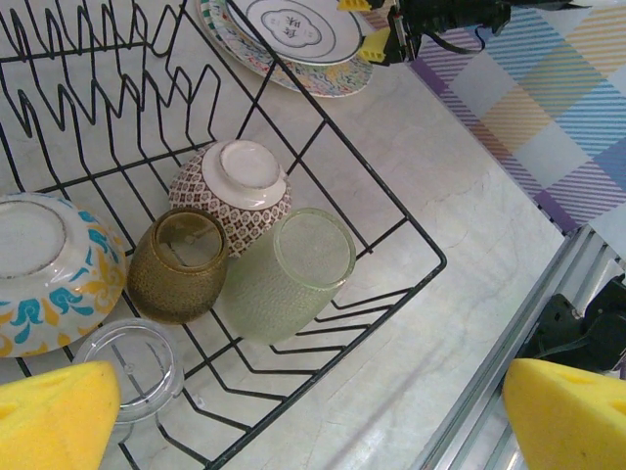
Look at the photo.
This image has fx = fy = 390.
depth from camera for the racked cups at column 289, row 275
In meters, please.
~0.233m
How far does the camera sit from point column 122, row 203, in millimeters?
~345mm
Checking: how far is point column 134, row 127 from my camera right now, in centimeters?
~39.6cm
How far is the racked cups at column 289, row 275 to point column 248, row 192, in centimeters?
~10.5cm
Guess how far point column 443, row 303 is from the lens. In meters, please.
~0.452m
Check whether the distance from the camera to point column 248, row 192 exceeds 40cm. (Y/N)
N
